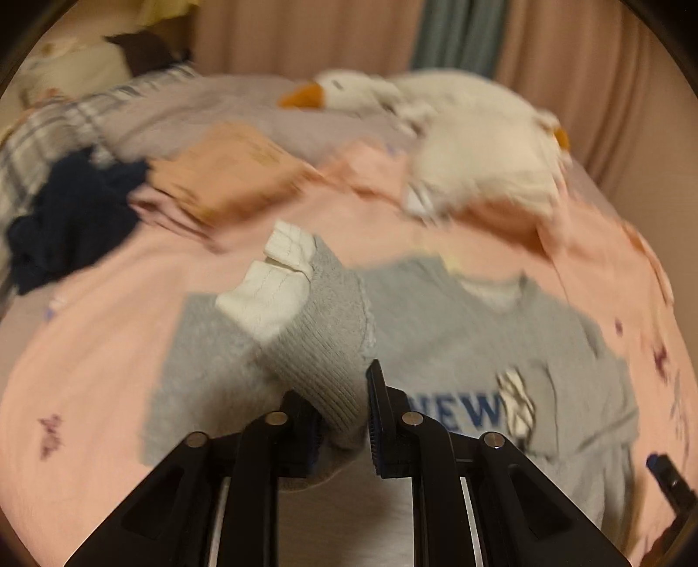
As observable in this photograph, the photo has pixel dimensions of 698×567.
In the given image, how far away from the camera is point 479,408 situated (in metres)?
0.195

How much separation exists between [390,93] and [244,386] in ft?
2.653

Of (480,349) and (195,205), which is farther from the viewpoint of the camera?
(195,205)

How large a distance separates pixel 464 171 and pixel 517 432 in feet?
1.118

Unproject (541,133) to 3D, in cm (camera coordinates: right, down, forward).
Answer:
(35.4, -30.5, 32.4)

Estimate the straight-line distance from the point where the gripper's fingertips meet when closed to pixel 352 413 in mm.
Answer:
39

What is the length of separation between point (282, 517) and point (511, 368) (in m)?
0.236

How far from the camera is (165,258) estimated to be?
0.258 m

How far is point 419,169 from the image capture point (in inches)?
14.78

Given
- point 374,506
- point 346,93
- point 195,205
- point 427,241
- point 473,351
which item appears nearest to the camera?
point 374,506

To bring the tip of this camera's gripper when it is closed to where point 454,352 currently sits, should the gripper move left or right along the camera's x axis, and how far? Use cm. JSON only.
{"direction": "right", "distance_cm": 9.8}

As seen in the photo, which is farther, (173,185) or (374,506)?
(173,185)

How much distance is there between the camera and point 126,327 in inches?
7.80

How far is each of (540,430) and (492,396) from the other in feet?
0.213

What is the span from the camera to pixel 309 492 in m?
0.143

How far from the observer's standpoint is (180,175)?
0.280 meters

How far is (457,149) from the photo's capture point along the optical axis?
0.348 metres

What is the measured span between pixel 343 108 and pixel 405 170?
13.42 inches

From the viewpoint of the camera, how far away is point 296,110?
0.478m

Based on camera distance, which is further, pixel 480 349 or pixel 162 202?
pixel 162 202

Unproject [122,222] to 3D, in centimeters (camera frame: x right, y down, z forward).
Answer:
(-30.2, -10.4, 25.5)

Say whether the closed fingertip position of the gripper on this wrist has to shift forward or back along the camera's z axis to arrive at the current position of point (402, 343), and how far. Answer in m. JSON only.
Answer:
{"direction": "forward", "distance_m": 0.098}

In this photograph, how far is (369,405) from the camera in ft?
0.303

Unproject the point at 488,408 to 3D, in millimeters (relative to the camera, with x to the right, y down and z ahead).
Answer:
(121, 93, 196)

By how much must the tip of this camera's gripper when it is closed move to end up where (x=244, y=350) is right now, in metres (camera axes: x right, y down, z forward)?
(-0.079, 0.005, 0.065)

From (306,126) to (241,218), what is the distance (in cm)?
25.4

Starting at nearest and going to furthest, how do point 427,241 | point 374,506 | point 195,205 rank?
point 374,506 → point 195,205 → point 427,241
